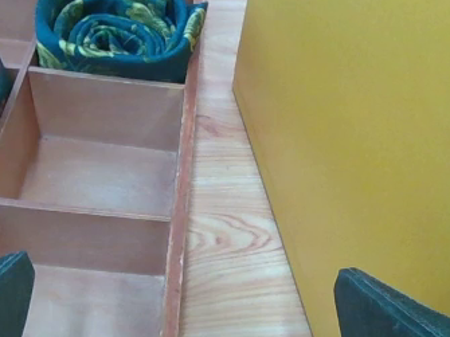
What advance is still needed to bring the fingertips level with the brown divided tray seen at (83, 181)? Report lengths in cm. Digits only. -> 10.9
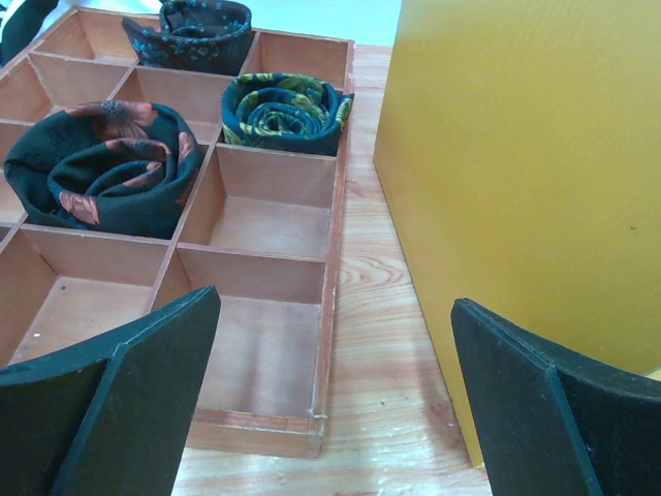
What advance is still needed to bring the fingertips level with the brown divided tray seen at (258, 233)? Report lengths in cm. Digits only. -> 10.8
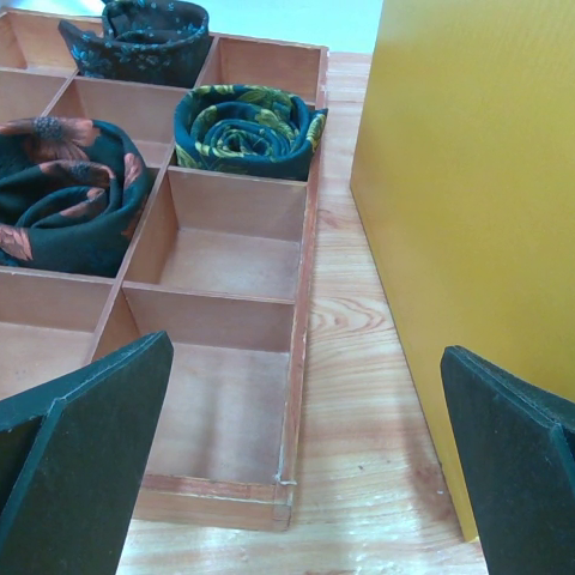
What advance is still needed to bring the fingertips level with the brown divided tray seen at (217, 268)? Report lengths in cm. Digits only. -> 10.9
